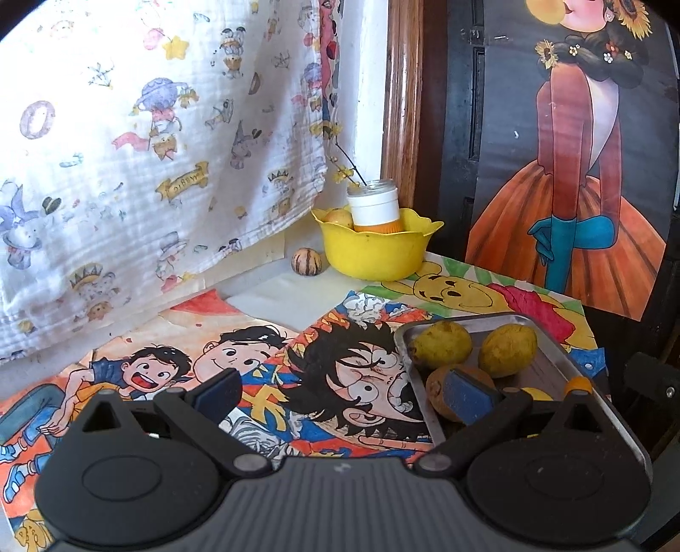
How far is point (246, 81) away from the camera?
310 millimetres

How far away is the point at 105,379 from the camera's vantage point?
25.1cm

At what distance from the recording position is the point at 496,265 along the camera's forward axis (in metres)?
0.79

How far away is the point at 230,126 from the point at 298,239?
0.27 metres

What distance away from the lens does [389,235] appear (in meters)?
0.44

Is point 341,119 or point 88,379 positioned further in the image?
point 341,119

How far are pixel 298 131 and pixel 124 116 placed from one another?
288mm

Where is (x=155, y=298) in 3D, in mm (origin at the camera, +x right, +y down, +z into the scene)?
(-215, 5, 316)

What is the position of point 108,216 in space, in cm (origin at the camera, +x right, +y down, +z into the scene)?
(-20.9, -7.0, 21.8)

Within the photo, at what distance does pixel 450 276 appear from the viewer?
0.56 meters

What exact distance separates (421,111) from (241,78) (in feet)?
1.30

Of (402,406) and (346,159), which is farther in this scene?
(346,159)

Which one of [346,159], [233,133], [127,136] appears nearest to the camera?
[127,136]

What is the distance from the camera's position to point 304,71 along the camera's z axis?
40.4 cm

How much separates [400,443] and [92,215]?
32.8cm

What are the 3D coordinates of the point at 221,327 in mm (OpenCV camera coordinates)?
(-153, 42, 376)

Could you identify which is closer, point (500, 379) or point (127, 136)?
point (127, 136)

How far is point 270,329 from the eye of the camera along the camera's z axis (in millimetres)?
380

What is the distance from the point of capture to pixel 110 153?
199 mm

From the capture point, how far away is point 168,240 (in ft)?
0.95

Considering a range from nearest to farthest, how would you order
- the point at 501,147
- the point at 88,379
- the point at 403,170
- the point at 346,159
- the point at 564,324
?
the point at 88,379 < the point at 564,324 < the point at 346,159 < the point at 403,170 < the point at 501,147

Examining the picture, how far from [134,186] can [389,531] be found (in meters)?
0.31

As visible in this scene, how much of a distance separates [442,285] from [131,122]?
1.671ft
